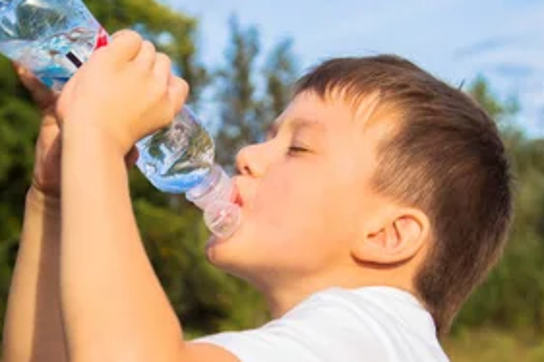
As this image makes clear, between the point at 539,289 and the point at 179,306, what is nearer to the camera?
the point at 179,306

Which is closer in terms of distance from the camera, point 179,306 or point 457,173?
point 457,173

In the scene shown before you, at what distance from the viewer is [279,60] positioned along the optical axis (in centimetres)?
2852

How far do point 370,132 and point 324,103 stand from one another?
11 centimetres

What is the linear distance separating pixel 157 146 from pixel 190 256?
15717 millimetres

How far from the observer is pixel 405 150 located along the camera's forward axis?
81.2 inches

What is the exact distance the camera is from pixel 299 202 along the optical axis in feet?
6.62

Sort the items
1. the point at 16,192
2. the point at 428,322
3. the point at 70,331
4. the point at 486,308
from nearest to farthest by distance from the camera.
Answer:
the point at 70,331 < the point at 428,322 < the point at 16,192 < the point at 486,308

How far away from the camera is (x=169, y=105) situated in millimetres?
1792

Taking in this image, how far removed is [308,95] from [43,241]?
1.86ft

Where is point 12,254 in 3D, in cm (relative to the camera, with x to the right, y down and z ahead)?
(-373, 106, 1734)

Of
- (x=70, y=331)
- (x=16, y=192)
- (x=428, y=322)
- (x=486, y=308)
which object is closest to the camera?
(x=70, y=331)

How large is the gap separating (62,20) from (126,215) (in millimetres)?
813

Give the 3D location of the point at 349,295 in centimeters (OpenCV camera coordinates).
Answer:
(12, 17, 186)

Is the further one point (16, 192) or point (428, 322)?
point (16, 192)

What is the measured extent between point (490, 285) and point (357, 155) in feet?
66.2

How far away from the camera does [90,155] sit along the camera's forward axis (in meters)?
1.63

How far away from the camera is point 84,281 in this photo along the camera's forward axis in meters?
1.54

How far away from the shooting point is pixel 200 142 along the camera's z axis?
2.56 metres

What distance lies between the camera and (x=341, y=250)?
2.03 meters

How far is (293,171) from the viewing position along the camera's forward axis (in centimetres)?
205

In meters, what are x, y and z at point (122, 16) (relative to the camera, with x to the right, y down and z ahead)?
(-2.23, -2.46, 18.09)

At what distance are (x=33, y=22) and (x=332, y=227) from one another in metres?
0.76
